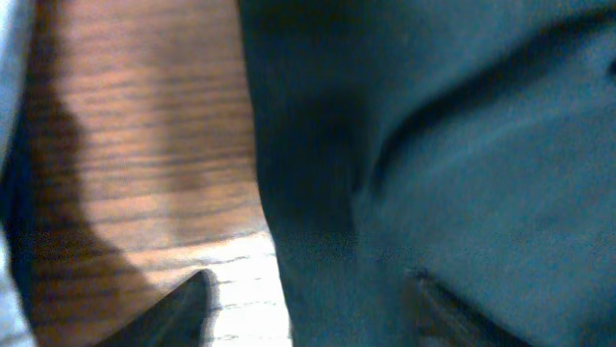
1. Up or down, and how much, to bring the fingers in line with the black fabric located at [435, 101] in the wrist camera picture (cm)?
4.2cm up
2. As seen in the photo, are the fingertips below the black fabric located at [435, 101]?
yes
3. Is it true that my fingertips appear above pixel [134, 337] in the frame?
yes
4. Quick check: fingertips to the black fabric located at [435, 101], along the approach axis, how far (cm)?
5.9cm
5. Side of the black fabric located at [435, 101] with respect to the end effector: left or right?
right
